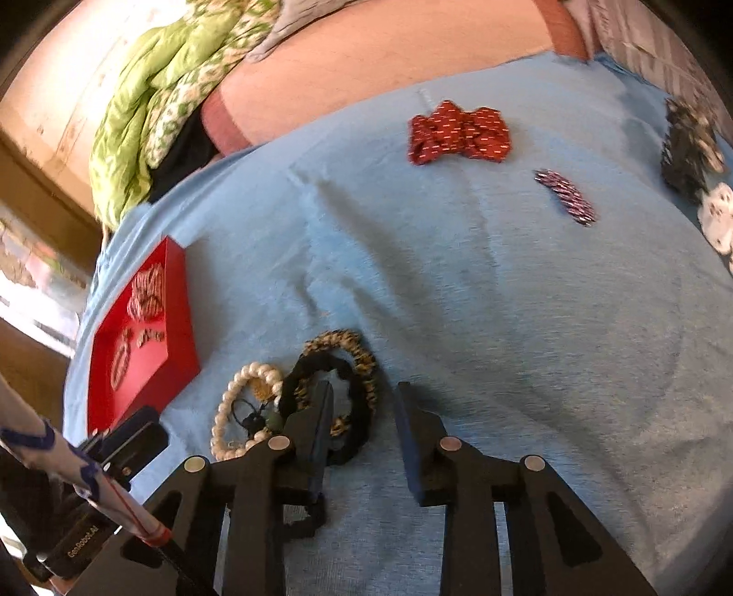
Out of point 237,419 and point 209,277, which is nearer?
point 237,419

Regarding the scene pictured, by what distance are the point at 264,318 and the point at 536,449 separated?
19.8 centimetres

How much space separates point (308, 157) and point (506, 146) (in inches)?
9.42

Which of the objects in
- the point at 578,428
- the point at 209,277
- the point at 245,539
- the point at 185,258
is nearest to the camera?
the point at 245,539

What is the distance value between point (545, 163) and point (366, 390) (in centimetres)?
21.8

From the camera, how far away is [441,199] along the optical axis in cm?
19.0

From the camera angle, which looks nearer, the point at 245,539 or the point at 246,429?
the point at 245,539

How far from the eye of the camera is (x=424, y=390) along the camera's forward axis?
0.429 feet

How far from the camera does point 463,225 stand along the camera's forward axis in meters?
0.17

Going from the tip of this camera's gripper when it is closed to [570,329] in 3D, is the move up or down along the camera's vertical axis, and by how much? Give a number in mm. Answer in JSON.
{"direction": "up", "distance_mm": 30}

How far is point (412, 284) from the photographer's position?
0.549 ft

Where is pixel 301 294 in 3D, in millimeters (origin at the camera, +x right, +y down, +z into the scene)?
(-44, -16, 203)

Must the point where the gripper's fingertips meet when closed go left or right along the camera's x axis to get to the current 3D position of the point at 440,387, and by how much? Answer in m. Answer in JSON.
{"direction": "right", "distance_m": 0.037}

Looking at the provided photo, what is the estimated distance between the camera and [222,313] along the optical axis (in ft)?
0.78

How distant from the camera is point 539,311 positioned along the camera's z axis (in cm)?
12.9

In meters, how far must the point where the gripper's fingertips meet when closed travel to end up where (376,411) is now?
0.02

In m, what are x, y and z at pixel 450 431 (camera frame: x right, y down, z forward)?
(0.040, 0.052, 0.116)

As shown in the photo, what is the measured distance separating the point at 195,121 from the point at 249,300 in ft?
1.80

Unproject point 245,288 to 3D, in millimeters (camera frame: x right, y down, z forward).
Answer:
(-105, -25, 238)

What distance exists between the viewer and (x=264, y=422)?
160 millimetres

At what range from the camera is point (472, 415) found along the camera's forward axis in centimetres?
11.5

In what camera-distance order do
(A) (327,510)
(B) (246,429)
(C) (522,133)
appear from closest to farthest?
(A) (327,510) → (B) (246,429) → (C) (522,133)

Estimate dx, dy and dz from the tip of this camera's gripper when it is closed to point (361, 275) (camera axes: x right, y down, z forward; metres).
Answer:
(-0.001, -0.063, 0.055)

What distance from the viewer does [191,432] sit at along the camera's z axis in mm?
187

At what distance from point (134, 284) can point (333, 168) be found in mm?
320

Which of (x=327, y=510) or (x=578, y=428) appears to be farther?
(x=327, y=510)

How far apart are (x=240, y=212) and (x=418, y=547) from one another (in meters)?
0.37
